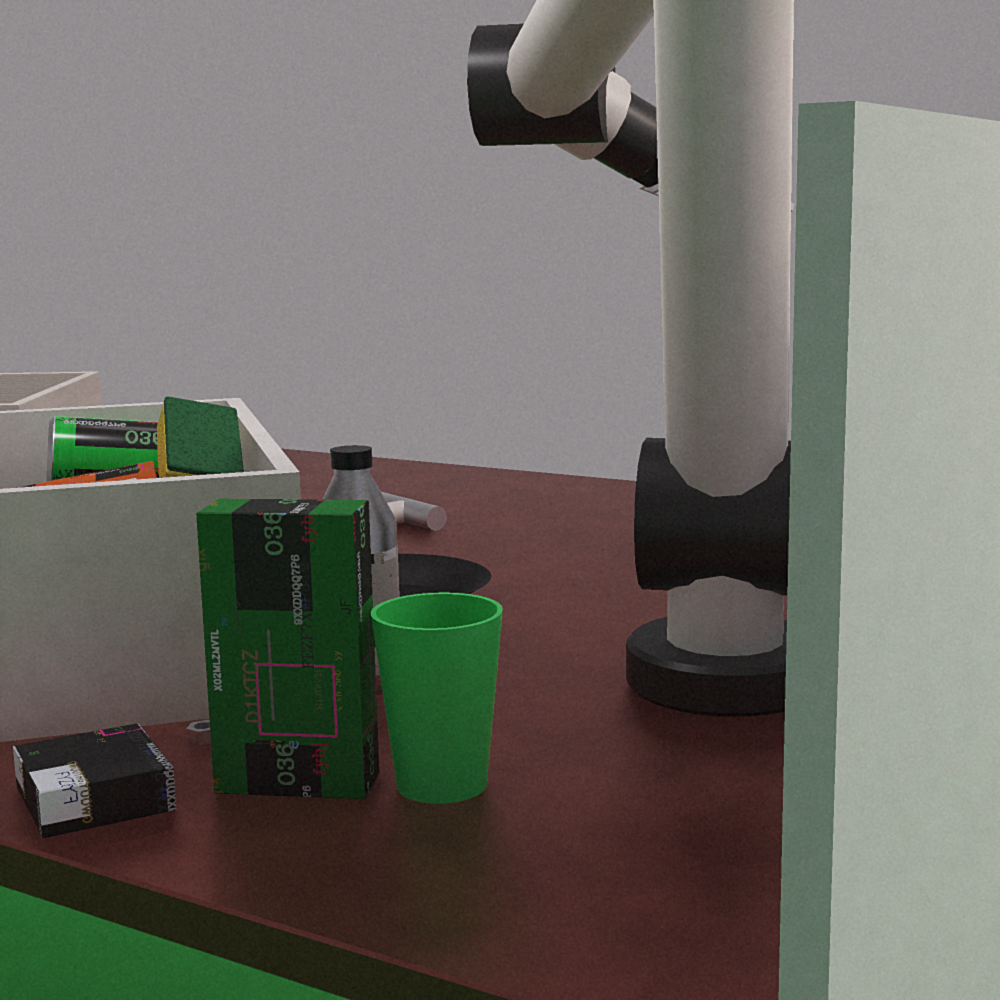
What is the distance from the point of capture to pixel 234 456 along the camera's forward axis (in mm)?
1136

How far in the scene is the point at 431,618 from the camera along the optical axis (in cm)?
90.4

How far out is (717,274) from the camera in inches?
36.11

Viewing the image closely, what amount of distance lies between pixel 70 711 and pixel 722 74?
0.593 meters

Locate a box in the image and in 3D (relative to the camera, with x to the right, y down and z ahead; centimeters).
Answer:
[93,779], at (-23.4, 16.1, 83.7)

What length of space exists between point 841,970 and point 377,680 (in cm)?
52.9

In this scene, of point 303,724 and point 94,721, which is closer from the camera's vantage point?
point 303,724

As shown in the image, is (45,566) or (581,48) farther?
(581,48)

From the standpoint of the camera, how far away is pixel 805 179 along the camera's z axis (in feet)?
1.660

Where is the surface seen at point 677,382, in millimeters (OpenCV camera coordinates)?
(118, -78, 969)

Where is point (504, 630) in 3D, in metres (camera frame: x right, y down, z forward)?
(0.004, 0.108, 1.202)

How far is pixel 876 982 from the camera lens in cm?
62.3

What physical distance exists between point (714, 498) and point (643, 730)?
0.164 m

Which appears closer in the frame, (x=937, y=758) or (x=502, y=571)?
(x=937, y=758)

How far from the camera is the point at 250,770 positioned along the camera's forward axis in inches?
34.52

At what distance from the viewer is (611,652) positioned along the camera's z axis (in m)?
1.139

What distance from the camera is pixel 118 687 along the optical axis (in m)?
0.990

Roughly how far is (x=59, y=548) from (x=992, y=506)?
587 millimetres
